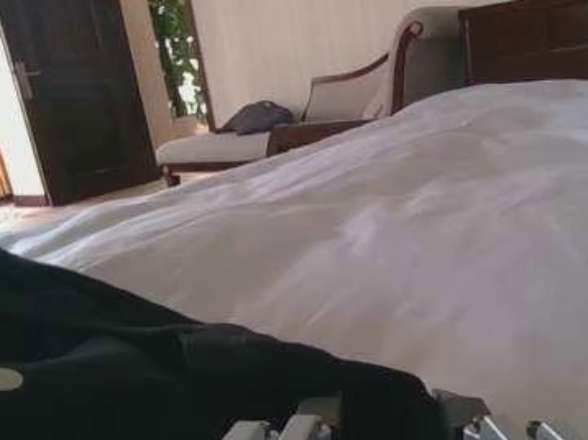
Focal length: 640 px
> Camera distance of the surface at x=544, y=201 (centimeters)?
Somewhere near 44.1 centimeters.
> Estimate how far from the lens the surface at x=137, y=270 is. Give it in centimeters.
42.6 centimeters from the camera.
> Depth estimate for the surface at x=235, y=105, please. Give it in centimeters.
Looks like 444.4 centimeters.
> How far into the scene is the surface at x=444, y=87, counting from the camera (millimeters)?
About 3105 millimeters from the camera.
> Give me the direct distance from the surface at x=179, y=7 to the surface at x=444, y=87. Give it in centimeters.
I get 265.6 centimeters.
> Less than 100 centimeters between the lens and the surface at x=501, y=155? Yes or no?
Yes
